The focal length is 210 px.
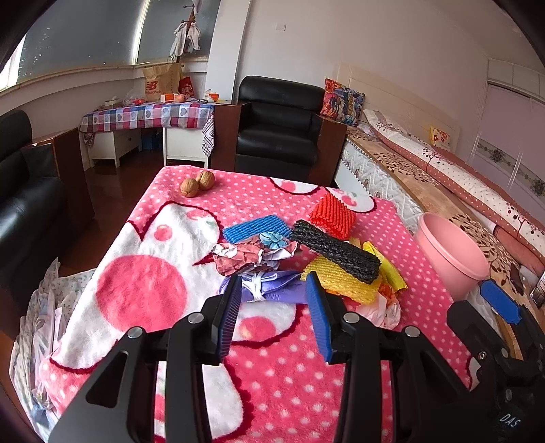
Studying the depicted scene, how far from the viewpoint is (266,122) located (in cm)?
161.0

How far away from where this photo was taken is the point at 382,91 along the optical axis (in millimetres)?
1543

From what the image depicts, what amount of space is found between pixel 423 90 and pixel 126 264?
106.35 inches

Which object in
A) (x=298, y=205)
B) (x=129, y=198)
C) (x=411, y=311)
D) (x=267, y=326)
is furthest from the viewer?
(x=129, y=198)

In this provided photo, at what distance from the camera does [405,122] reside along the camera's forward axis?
168.3cm

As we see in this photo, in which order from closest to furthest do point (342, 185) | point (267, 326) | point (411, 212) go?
point (267, 326)
point (411, 212)
point (342, 185)

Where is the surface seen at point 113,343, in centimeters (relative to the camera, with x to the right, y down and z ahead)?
(-14.7, 10.9, 12.7)

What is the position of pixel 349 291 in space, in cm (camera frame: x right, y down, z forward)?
(7.1, 6.2, 17.8)

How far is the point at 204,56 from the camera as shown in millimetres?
1453

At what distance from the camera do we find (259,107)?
1.591m

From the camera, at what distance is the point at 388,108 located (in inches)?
63.90

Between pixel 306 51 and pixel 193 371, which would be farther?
pixel 306 51

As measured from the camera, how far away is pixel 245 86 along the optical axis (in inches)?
61.16

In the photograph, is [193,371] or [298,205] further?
[298,205]

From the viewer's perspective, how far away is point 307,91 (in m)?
1.561

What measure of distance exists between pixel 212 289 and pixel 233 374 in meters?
0.095

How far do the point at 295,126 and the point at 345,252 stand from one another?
1.662 meters

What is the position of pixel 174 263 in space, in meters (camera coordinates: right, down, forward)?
(-0.116, 0.046, 0.225)

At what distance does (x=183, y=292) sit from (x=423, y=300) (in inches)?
12.53

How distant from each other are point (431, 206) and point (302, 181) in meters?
1.018

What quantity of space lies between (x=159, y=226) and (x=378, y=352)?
29.5 centimetres

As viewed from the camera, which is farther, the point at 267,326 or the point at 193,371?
the point at 267,326

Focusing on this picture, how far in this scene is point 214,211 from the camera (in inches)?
12.68
